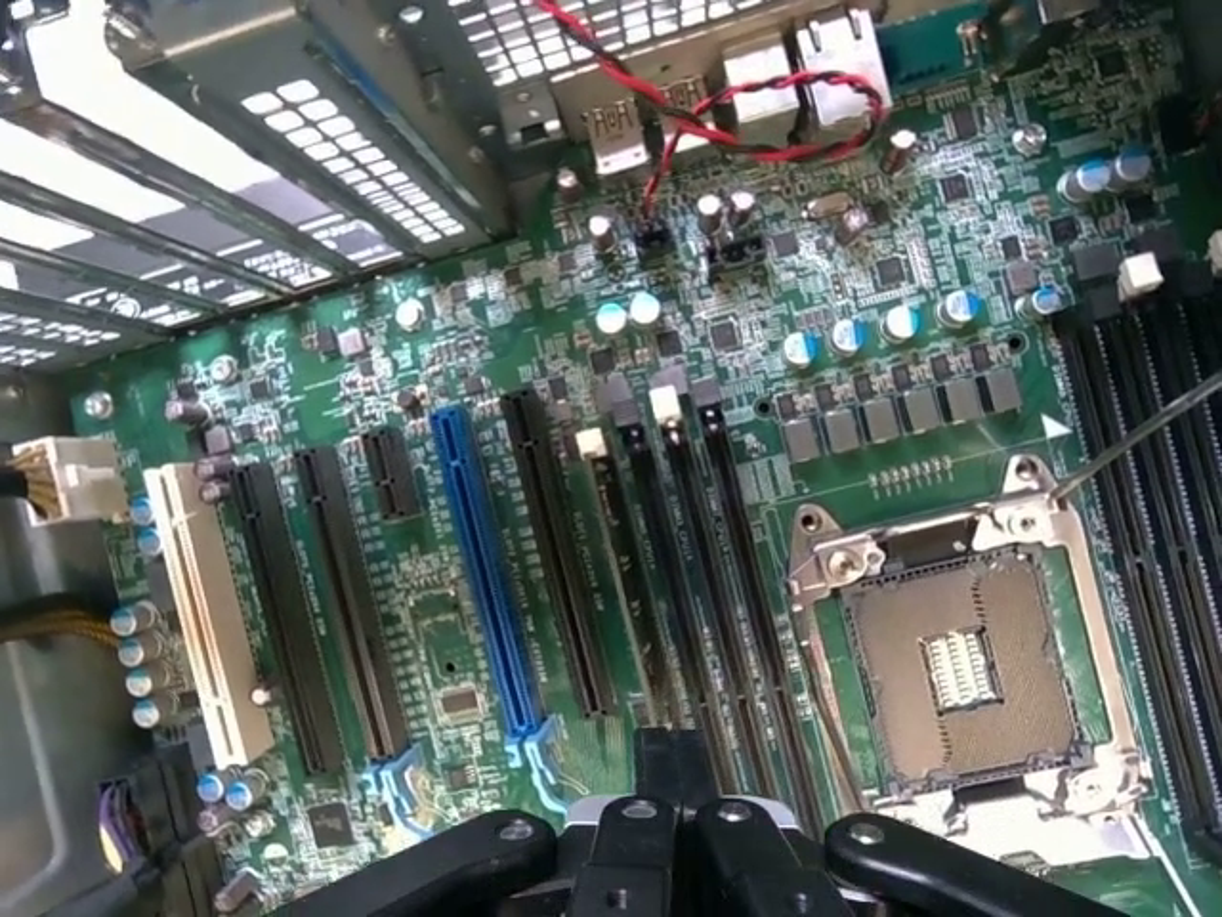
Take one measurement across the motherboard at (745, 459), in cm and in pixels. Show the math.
Real span ≈ 27.2 cm
Endpoints: (119, 459), (1083, 459)
Span in pixels = 1083 - 119 = 964 px
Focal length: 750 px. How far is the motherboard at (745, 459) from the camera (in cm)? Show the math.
Depth = focal length · real span / span in pixels = 750 · 27.2 / 964 = 21.2 cm
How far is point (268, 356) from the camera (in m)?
0.218
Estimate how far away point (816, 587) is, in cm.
20.0
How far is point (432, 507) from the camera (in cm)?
21.4
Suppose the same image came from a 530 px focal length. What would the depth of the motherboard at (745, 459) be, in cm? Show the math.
Depth = focal length · real span / span in pixels = 530 · 27.2 / 964 = 15.0 cm
